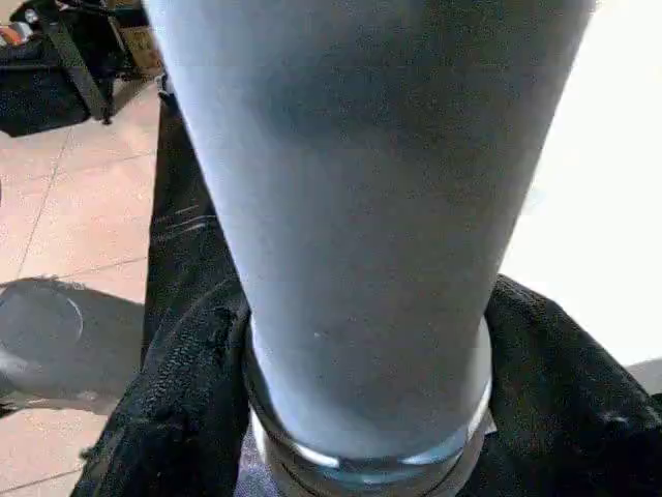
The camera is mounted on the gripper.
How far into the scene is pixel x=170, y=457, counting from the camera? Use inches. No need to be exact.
2
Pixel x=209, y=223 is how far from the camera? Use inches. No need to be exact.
8
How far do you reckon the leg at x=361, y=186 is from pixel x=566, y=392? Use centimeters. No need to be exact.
5
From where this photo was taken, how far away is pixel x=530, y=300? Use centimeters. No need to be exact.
8
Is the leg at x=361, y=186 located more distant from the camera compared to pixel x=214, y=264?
Nope
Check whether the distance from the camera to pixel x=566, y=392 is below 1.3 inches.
Nope
